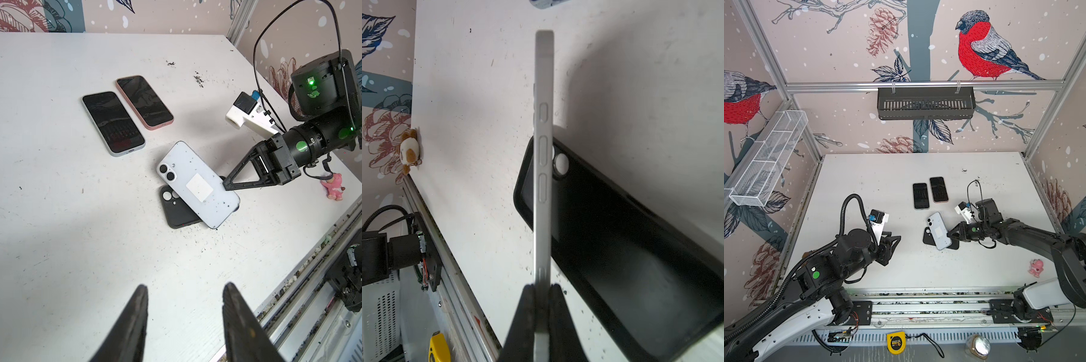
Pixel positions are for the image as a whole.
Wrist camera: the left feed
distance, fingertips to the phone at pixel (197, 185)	0.270 meters
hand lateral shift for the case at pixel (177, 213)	0.009 meters left
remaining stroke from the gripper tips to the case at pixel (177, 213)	0.231 meters
